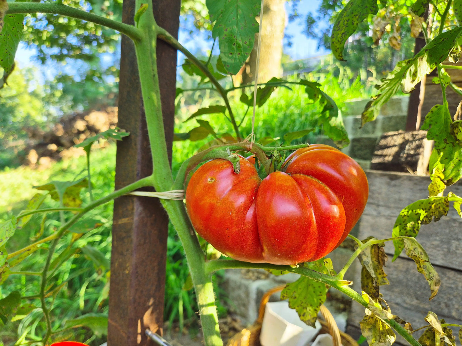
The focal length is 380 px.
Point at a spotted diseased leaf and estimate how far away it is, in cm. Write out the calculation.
Pixel: (308, 292)
Endpoints: (300, 318), (322, 259)
Apparent size = √((322 - 300)² + (318 - 259)²) = 63 px
Physical size ≈ 5.7 cm
Distance = focal length × physical size / apparent size = 380 × 5.7 / 63 = 34.4 cm
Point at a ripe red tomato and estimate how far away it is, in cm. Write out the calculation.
Pixel: (276, 207)
Endpoints: (188, 213), (366, 199)
Apparent size = √((366 - 188)² + (213 - 199)²) = 179 px
Physical size ≈ 11.5 cm
Distance = focal length × physical size / apparent size = 380 × 11.5 / 179 = 24.4 cm
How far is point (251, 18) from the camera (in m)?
0.27
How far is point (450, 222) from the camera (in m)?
0.48
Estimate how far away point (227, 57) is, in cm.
27.2
